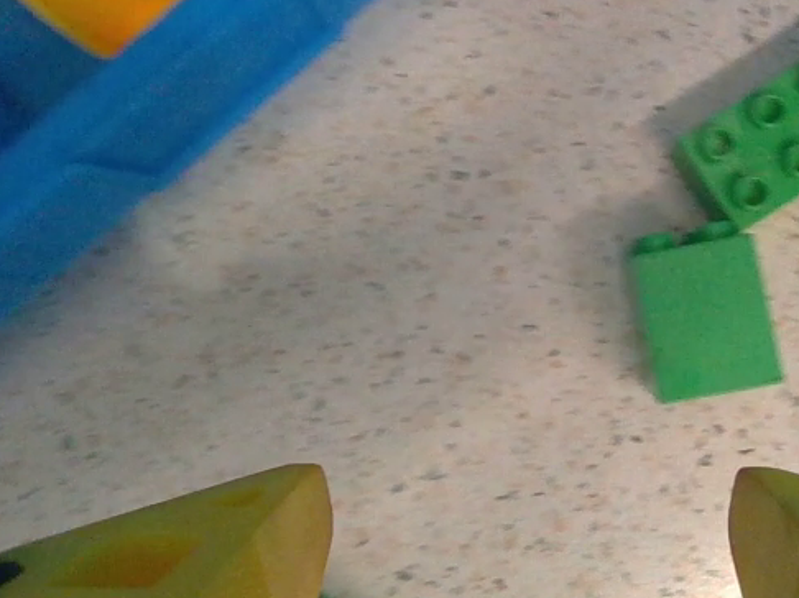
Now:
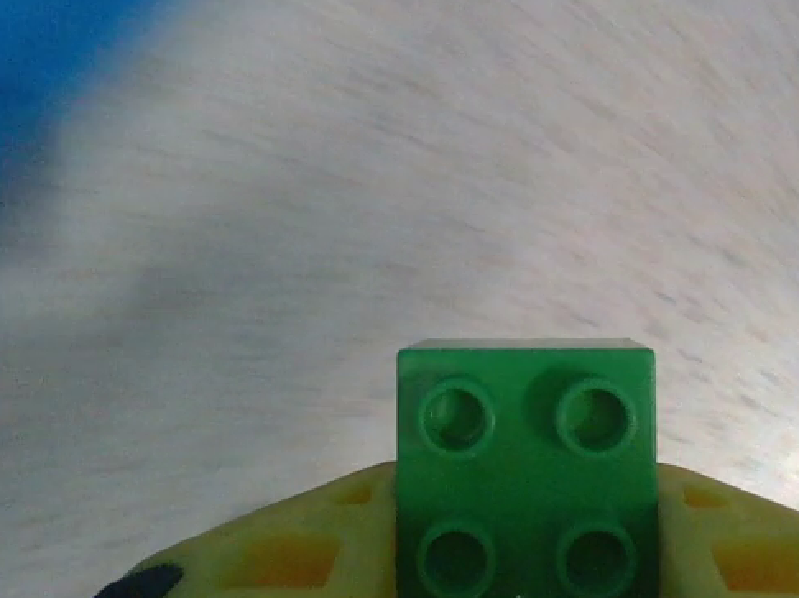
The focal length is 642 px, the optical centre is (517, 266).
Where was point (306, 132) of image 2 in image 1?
[395, 216]
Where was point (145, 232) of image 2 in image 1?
[239, 288]
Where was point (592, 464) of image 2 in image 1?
moved
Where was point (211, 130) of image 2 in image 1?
[310, 203]
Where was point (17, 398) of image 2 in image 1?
[110, 420]
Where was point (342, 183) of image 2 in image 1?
[421, 269]
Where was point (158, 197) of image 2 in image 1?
[255, 258]
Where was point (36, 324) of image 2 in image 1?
[135, 357]
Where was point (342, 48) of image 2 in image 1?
[440, 141]
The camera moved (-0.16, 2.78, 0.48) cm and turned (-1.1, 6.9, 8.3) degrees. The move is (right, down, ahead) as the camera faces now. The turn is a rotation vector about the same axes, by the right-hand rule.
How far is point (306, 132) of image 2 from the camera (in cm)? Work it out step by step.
In image 1: (395, 216)
Lens distortion: small
Corrected for the turn = (395, 216) rotated by (1.1, -6.9, -8.3) degrees = (305, 226)
Shift in y = 226 - 132 = 94 px
Pixels from centre = 226 - 266 = -40 px
Depth = (focal length * move down - pixels from centre * move ahead) / shift = (642 * 2.78 - (-40) * 0.48) / 94 = (1784.76 - (-19.2)) / 94 = 1803.96 / 94 = 19.2 cm
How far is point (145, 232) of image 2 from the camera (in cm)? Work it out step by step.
In image 1: (239, 288)
Lens distortion: small
Corrected for the turn = (239, 288) rotated by (1.1, -6.9, -8.3) degrees = (148, 325)
Shift in y = 325 - 232 = 93 px
Pixels from centre = 325 - 266 = 59 px
Depth = (focal length * move down - pixels from centre * move ahead) / shift = (642 * 2.78 - 59 * 0.48) / 93 = (1784.76 - 28.32) / 93 = 1756.44 / 93 = 18.9 cm
